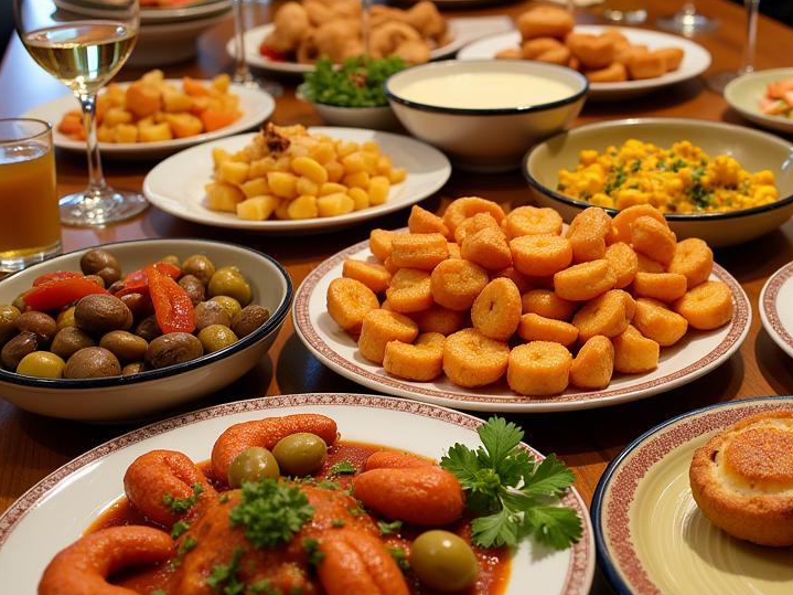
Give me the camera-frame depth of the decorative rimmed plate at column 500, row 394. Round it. It's 91 cm away.
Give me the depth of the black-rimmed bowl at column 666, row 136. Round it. It's 123 cm away.
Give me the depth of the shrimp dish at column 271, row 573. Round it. It's 76 cm away.
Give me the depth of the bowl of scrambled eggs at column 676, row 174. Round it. It's 112 cm away.
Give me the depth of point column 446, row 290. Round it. It's 94 cm away.
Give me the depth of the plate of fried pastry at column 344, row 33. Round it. It's 144 cm away.
